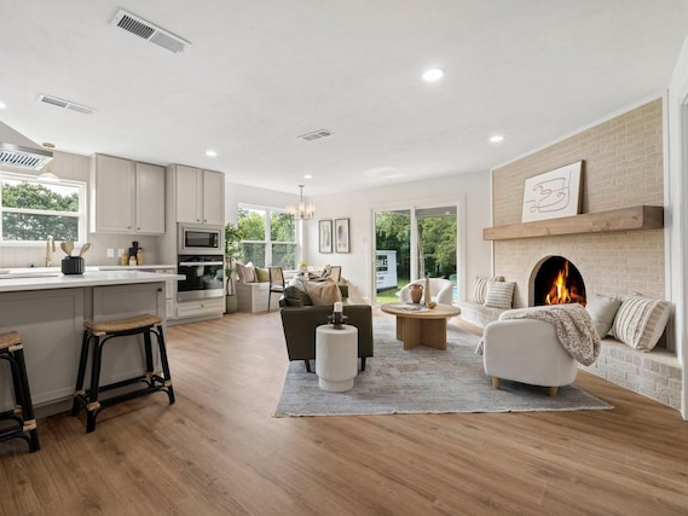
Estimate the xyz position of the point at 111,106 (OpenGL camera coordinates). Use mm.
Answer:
(-2303, 1497, -3284)

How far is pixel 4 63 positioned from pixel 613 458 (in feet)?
16.2

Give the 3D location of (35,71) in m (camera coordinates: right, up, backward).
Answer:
(-2.47, 1.49, -2.64)

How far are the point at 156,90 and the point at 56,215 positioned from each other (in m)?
3.17

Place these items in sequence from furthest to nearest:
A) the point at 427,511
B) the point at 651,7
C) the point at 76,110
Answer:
the point at 76,110 > the point at 651,7 > the point at 427,511

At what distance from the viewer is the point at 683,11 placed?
2.12 meters

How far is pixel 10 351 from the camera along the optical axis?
1898mm

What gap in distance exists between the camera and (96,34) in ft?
7.24

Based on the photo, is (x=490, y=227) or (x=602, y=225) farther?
(x=490, y=227)

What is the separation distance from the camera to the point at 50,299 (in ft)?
7.54

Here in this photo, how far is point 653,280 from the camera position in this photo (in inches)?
126

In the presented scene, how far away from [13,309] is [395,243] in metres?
6.11

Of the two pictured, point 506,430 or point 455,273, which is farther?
point 455,273

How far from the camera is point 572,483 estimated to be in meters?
1.76

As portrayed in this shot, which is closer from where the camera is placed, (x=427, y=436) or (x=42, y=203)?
(x=427, y=436)

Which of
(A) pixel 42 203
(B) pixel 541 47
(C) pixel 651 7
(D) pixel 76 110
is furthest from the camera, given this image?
(A) pixel 42 203

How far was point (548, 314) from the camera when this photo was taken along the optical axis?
2.70 m

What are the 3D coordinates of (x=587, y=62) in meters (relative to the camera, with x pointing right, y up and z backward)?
(1.86, 1.50, -2.66)

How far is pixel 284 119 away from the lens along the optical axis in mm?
3648

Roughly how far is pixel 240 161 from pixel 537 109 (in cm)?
403

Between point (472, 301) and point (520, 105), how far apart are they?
3417 mm

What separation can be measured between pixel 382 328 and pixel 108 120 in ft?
14.4

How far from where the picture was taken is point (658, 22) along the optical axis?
7.25 feet
